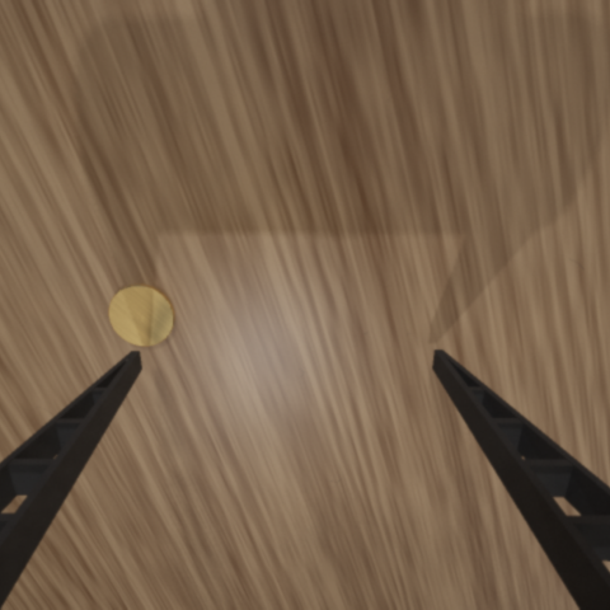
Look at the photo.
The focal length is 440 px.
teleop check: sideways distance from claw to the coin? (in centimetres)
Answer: 4.4 centimetres left
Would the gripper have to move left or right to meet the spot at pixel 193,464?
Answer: left
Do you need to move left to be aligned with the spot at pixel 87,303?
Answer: yes
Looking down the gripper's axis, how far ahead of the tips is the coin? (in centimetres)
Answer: 0.8 centimetres
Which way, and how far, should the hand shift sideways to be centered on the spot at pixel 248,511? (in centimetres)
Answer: 1.3 centimetres left
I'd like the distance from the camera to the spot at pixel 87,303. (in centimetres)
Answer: 13.4 centimetres
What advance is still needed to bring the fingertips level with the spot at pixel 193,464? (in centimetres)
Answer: 0.9 centimetres
